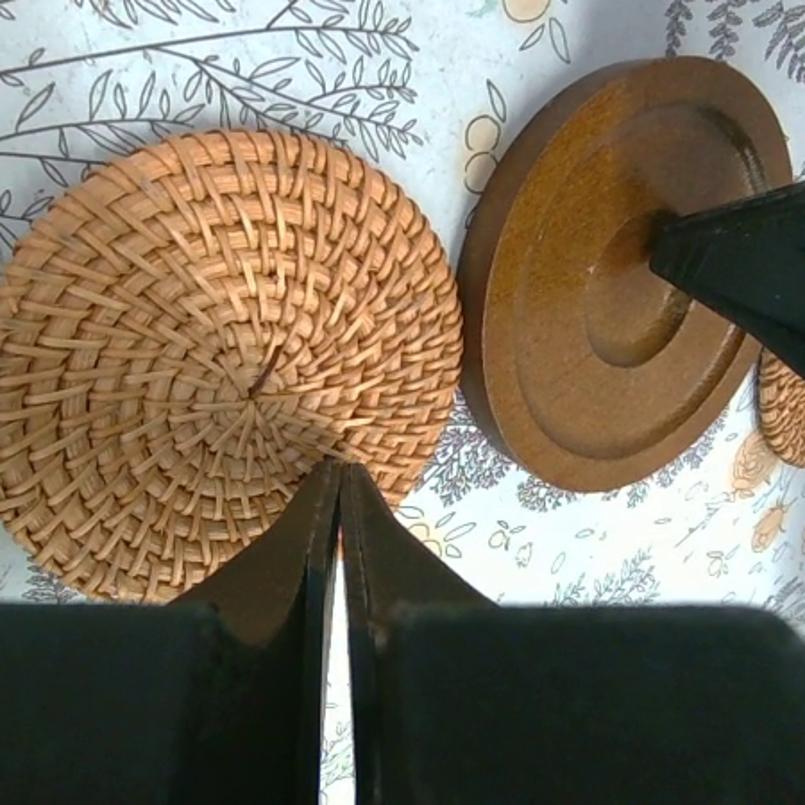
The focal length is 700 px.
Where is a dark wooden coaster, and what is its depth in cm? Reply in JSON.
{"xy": [596, 371], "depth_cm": 17.8}
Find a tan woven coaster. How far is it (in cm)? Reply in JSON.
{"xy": [228, 313], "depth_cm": 12.7}
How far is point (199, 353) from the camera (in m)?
0.127
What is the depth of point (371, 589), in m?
0.078
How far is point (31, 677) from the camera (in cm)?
3.1
